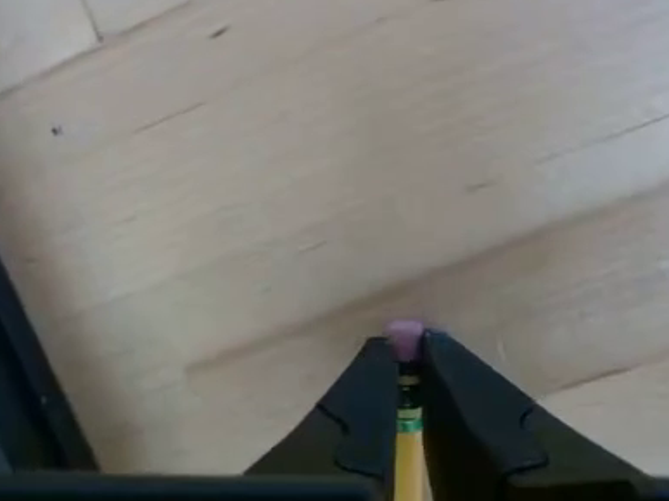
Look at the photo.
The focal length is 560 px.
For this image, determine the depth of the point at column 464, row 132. About 8.8 centimetres from the camera.
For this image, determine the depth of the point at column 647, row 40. About 8.1 centimetres from the camera.
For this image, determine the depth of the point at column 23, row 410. About 10.3 centimetres from the camera.
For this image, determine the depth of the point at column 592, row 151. About 8.6 centimetres from the camera.
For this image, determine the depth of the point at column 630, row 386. About 9.5 centimetres from the camera.
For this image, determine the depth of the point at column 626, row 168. About 8.6 centimetres from the camera.
